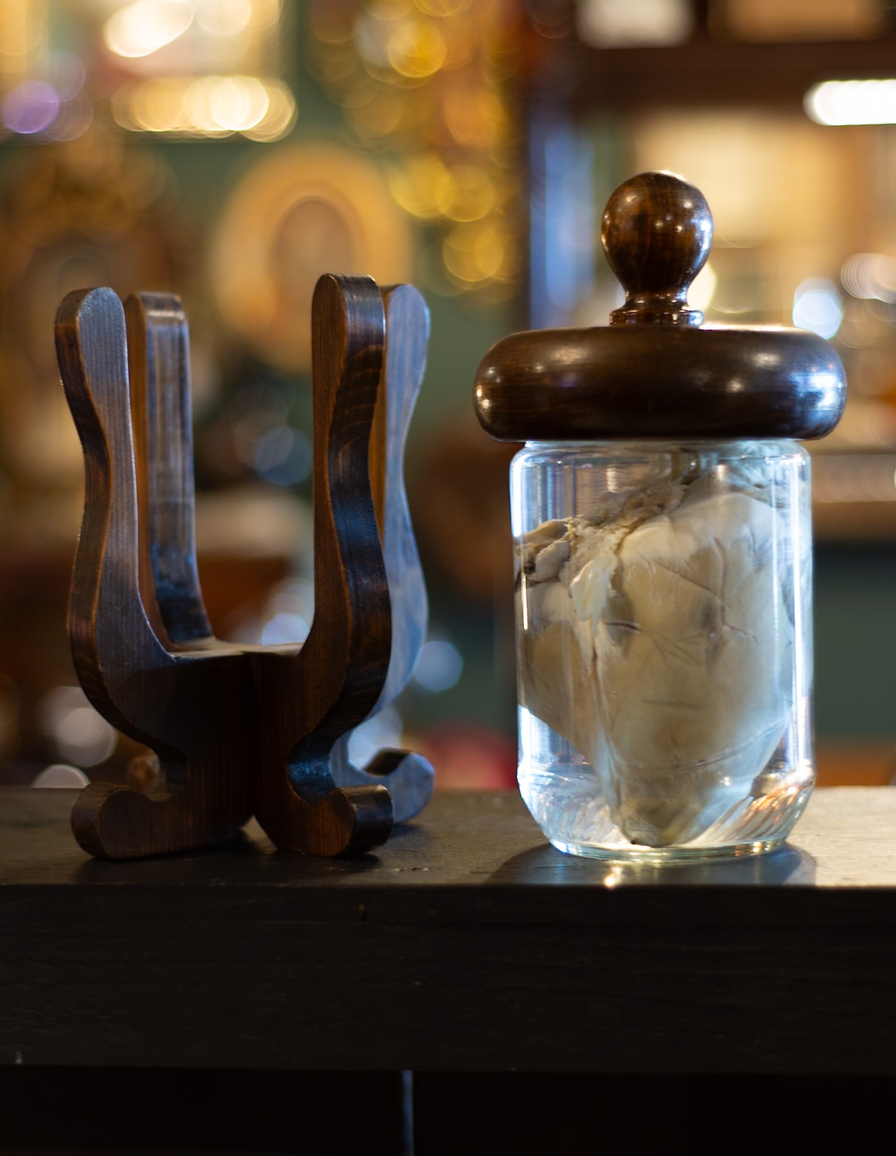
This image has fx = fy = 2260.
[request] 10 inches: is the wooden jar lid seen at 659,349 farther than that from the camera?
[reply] Yep
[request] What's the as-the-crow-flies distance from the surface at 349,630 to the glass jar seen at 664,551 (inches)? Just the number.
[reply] 4
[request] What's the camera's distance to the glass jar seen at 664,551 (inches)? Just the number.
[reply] 26
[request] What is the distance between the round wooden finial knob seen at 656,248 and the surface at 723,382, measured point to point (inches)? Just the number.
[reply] 2
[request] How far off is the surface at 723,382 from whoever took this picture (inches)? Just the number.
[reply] 26
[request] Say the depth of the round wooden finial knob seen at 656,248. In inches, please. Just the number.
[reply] 27
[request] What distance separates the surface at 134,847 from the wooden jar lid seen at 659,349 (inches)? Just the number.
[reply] 9
